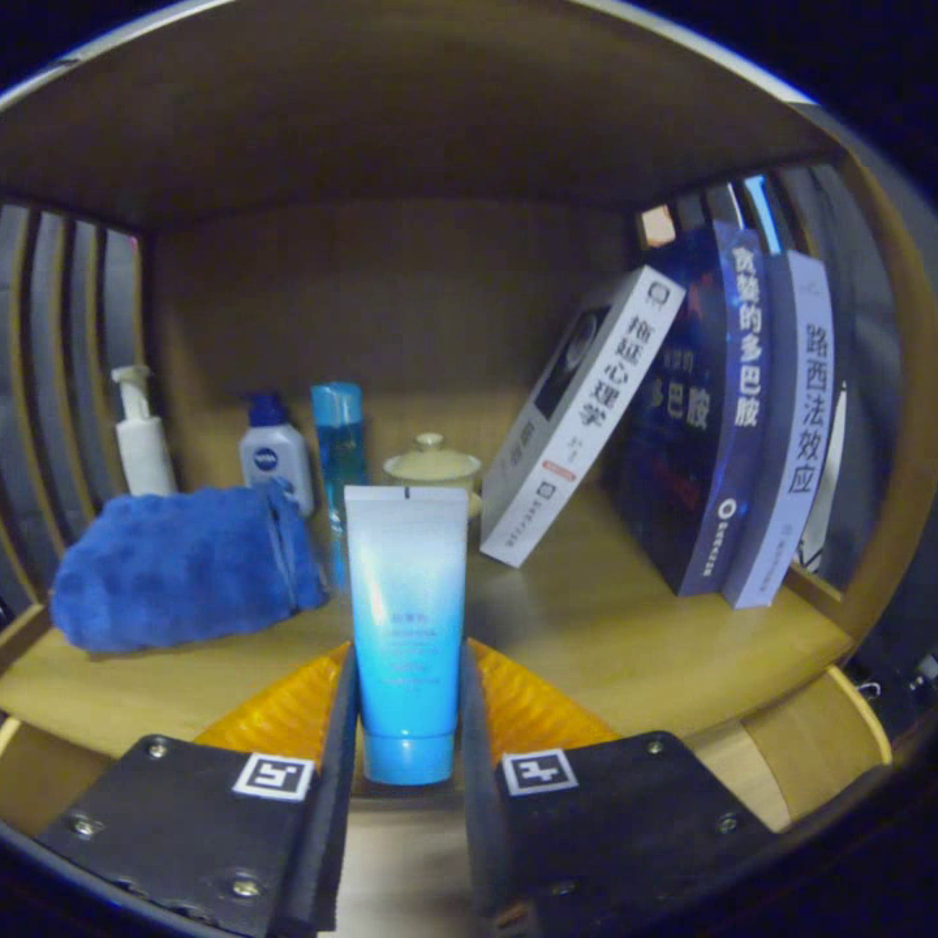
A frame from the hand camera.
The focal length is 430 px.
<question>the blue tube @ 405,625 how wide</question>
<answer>approx. 3.5 centimetres</answer>
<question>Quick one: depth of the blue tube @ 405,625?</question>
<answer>approx. 12.3 centimetres</answer>
